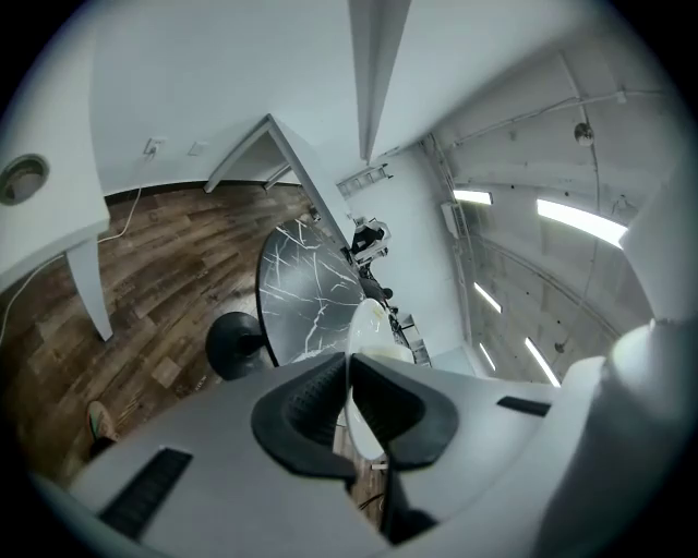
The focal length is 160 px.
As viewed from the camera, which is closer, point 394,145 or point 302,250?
point 302,250

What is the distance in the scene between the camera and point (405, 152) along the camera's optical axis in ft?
11.481

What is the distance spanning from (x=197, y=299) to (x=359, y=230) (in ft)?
8.869

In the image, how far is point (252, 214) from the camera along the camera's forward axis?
1377 mm

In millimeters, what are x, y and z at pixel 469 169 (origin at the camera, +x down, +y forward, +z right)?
(-2164, 2494, 2441)

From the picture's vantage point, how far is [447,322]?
225.12 inches

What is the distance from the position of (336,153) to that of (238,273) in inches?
82.21

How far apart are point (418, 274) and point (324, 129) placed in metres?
4.667

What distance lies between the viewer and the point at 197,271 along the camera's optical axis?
29.82 inches

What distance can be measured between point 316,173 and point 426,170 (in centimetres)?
406.9

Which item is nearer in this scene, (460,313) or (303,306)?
(303,306)

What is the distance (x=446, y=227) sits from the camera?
428.4 cm

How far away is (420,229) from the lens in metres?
4.384

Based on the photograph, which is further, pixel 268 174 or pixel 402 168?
pixel 402 168

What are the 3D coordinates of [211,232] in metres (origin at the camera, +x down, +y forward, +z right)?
(-0.304, 0.913, -0.932)

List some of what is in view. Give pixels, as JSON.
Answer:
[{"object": "raw concrete ceiling", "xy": [524, 143]}]

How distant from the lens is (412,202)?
4.078 metres

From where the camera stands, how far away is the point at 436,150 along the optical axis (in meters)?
2.871
